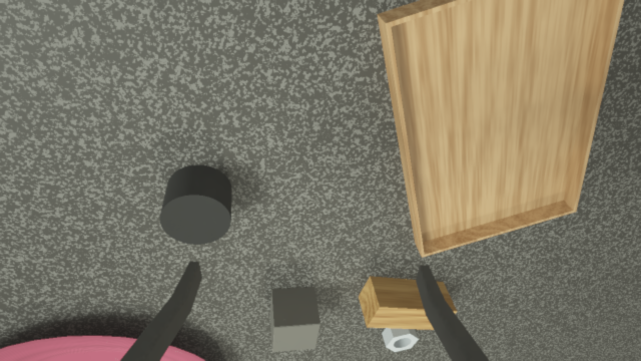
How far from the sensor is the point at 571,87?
220 millimetres

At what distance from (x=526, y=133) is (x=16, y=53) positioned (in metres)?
0.26

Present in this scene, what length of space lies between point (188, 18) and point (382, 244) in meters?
0.19

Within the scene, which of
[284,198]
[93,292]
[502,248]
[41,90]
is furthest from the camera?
[502,248]

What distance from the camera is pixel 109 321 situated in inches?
11.39

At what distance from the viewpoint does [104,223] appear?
9.15 inches

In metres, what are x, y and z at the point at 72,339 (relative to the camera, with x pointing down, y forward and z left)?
(0.107, 0.267, 0.168)

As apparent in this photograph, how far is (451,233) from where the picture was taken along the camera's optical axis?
0.926 ft

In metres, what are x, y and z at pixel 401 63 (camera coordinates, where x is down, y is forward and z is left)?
(-0.058, 0.195, -0.040)

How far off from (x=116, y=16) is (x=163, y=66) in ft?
0.09

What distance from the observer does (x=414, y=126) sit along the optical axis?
22.0 cm

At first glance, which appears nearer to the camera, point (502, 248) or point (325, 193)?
point (325, 193)

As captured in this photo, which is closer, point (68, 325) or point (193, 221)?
point (193, 221)

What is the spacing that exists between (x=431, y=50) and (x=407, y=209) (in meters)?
0.11

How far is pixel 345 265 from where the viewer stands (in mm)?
291

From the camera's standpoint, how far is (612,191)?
0.29m

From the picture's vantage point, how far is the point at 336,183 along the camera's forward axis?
0.790 feet
